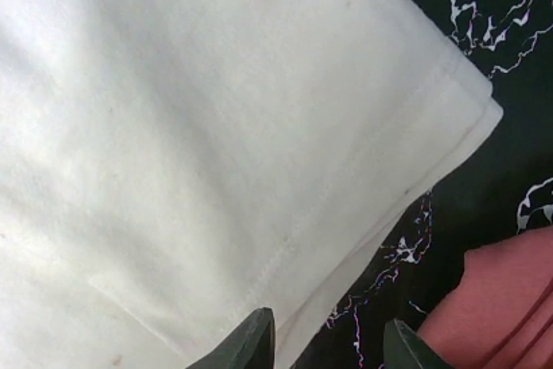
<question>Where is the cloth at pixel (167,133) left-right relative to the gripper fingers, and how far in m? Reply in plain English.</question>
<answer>The arm's lateral step to align the jaws with the cloth at pixel (167,133) is 0.048m left.</answer>
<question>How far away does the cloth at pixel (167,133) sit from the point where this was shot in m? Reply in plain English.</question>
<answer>The cloth at pixel (167,133) has a depth from the camera of 0.159m.</answer>
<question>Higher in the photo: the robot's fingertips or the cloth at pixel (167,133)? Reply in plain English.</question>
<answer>In the photo, the cloth at pixel (167,133) appears higher than the robot's fingertips.</answer>
